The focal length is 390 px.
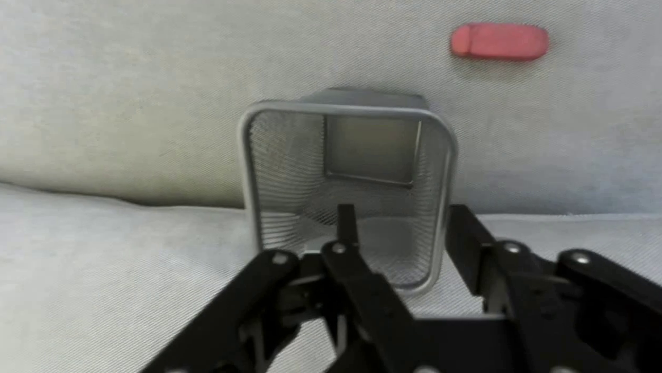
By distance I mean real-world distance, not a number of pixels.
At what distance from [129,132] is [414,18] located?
0.236m

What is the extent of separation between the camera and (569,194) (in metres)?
0.296

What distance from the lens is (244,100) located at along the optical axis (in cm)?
29.4

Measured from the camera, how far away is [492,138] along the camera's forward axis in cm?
28.5

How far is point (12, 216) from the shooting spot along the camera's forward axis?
305 mm

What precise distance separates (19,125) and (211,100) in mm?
173

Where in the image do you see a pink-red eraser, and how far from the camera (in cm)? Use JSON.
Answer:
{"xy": [501, 41], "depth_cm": 25.5}

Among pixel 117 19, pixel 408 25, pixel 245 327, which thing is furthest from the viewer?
pixel 117 19

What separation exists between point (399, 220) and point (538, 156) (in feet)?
0.369

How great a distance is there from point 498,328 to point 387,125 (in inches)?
7.99

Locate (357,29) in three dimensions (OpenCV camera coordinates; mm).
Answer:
(19, -111, 276)

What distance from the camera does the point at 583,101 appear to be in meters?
0.277

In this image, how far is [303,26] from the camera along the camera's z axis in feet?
0.914

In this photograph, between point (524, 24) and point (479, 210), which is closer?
point (524, 24)

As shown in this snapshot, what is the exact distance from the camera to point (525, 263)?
0.117m

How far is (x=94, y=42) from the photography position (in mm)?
299

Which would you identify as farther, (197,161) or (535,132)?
(197,161)

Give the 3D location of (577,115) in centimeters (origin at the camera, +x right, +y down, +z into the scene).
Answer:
(17.7, -5.1, 27.9)
